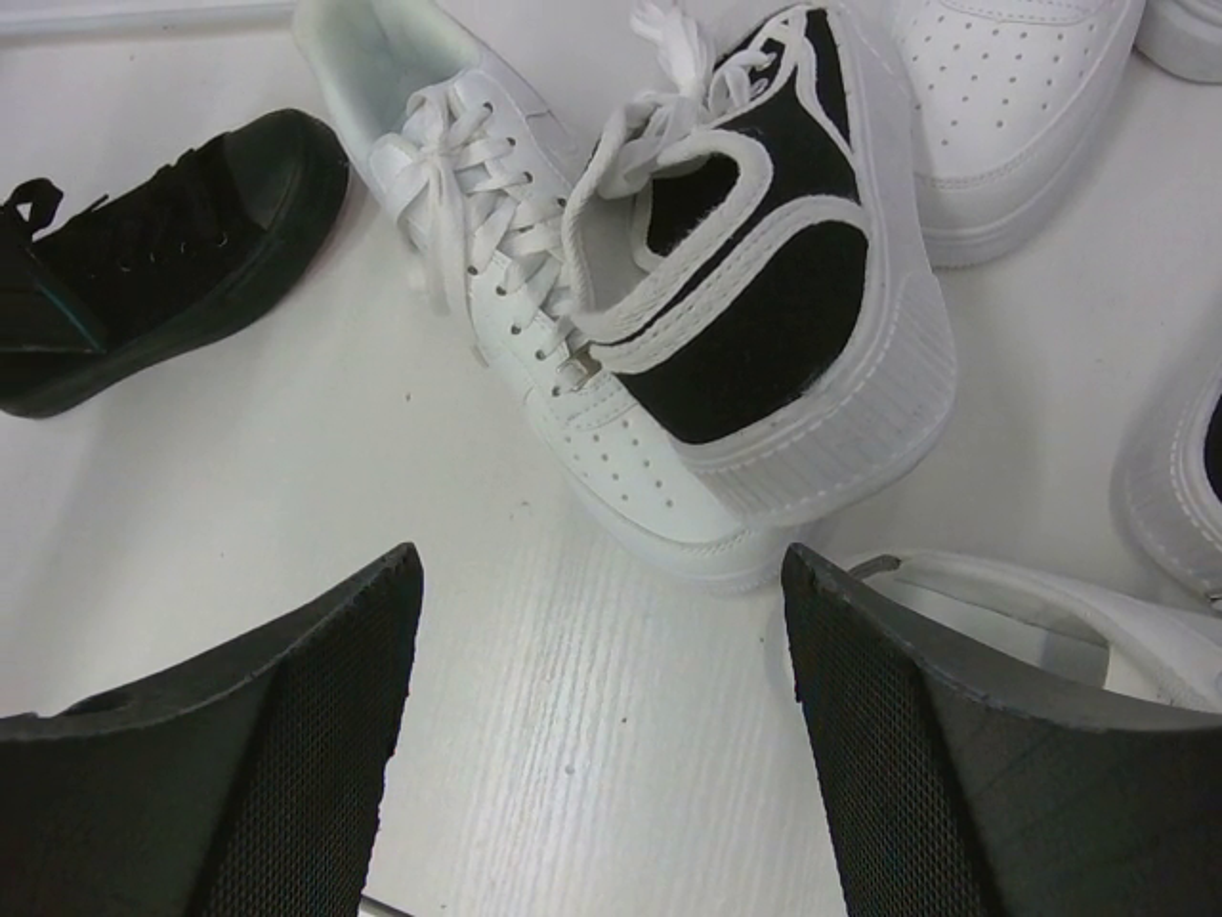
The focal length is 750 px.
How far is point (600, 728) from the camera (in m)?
0.285
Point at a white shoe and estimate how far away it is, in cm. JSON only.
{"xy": [1148, 669], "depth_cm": 18.0}
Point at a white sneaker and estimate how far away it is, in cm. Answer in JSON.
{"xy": [1016, 77], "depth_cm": 25.1}
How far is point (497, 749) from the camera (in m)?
0.294
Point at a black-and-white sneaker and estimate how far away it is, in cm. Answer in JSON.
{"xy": [770, 314], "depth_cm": 16.7}
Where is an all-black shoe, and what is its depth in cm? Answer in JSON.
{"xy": [167, 268], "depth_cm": 37.5}
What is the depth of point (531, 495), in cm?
32.1
